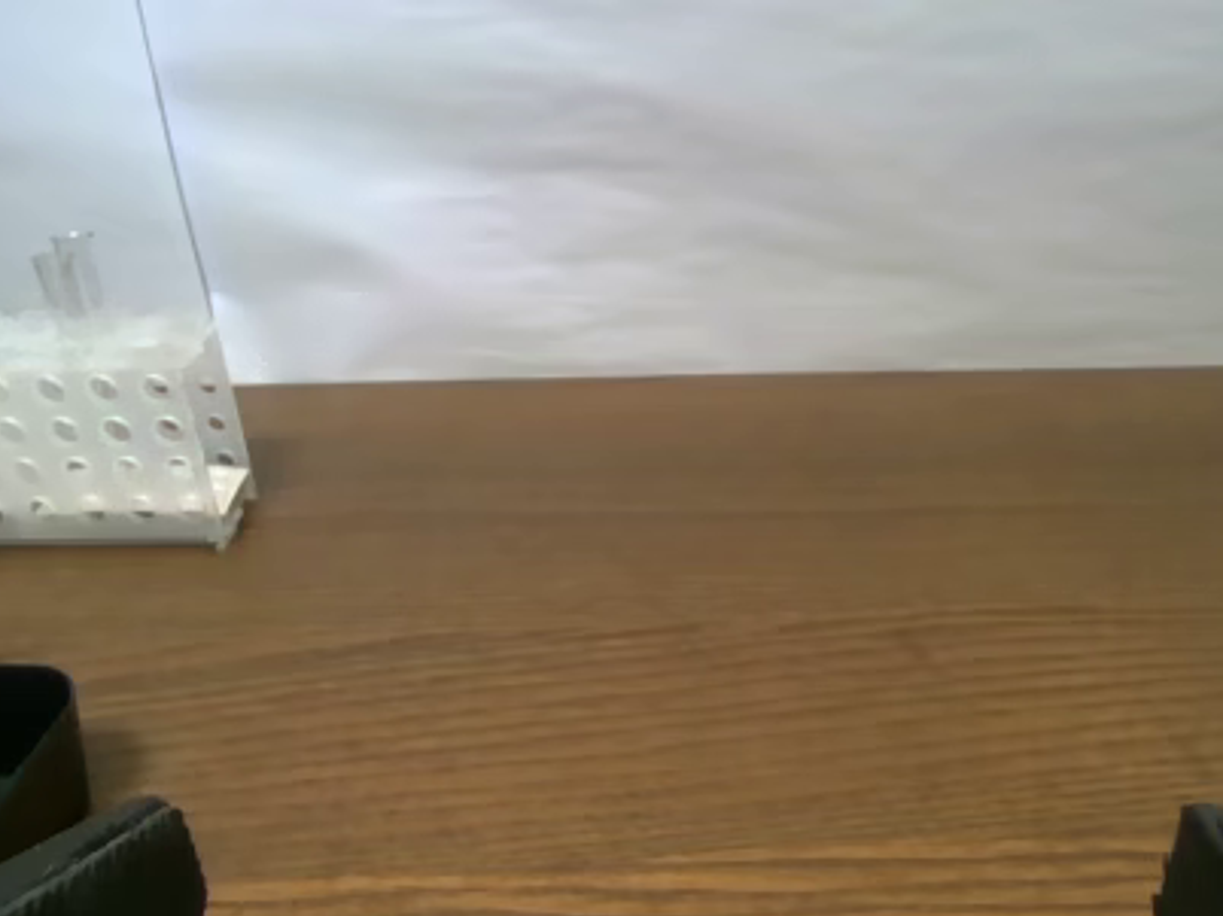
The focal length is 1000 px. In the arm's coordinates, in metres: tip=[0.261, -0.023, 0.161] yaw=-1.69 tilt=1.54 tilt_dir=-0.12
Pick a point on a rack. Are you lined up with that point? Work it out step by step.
Rack: pixel (4, 442)
Spot straight below the gripper: below the picture
Offset right in the picture ~ -0.296 m
Offset up in the picture ~ 0.321 m
Picture right, in the arm's axes = (cos(yaw), sin(yaw)) = (cos(-1.69), sin(-1.69)) = (-0.119, -0.993)
Picture up, in the arm's axes = (-sin(yaw), cos(yaw)) = (0.993, -0.119)
Move = offset right * picture right + offset up * picture up = -0.296 * (-0.119, -0.993) + 0.321 * (0.993, -0.119) = (0.354, 0.256) m
Target = tip + move = (0.261, -0.023) + (0.354, 0.256) = (0.615, 0.233) m
Distance to move = sqrt(0.354**2 + 0.256**2) = 0.437 m
Lined up (within 0.02 m)? 0.437 >= 0.02, so no
